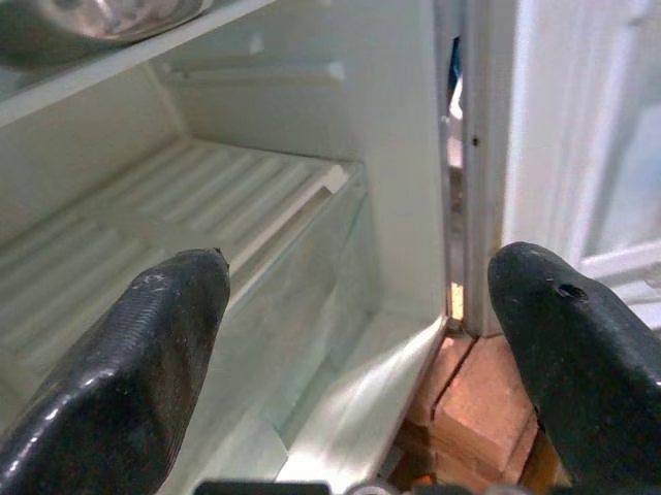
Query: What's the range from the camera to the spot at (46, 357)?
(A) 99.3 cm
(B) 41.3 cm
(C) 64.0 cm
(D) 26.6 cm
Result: D
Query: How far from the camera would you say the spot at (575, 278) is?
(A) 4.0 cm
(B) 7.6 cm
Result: B
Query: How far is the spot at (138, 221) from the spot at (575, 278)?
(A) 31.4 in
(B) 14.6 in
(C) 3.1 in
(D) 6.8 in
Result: B
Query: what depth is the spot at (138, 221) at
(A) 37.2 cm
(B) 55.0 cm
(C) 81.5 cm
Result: A
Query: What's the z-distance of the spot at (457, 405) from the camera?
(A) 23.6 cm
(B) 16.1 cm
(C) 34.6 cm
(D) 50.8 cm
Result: D
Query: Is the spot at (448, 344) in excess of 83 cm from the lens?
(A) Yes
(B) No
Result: B
